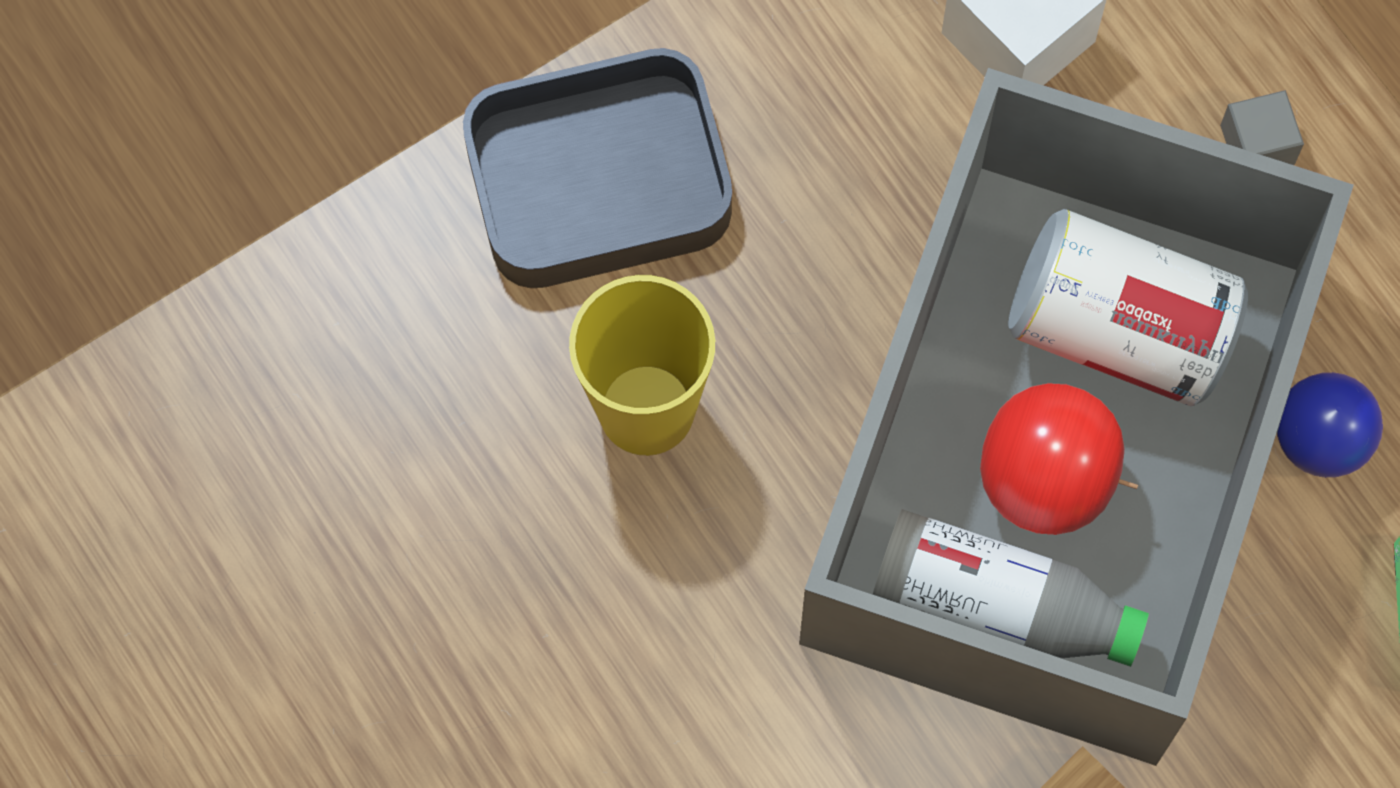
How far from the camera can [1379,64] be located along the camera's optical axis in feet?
8.59

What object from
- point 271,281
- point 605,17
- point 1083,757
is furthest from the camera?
point 605,17

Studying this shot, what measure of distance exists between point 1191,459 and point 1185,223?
132 mm

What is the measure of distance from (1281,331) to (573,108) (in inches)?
16.28

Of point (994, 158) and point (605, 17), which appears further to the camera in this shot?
point (605, 17)

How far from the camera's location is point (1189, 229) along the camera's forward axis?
183.6 cm

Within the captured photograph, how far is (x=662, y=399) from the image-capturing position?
1816 millimetres

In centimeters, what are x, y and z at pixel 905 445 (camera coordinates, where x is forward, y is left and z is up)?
(180.8, -11.2, -2.8)

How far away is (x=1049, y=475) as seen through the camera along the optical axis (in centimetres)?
172.5

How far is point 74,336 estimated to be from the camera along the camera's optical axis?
2.56 m

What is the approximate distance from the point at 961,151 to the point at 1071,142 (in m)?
0.08

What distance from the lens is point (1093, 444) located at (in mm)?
1729

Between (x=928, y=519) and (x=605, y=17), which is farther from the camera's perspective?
(x=605, y=17)

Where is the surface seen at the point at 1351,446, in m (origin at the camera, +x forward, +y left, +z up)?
(1.759, -0.345, -0.028)

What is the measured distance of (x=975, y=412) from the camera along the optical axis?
1814mm

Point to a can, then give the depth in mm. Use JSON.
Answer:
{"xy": [1128, 308], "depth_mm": 1738}

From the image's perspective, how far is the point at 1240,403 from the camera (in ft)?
5.95

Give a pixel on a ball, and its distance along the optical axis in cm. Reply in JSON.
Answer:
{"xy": [1330, 425], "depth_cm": 175.6}

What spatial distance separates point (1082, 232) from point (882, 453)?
167mm
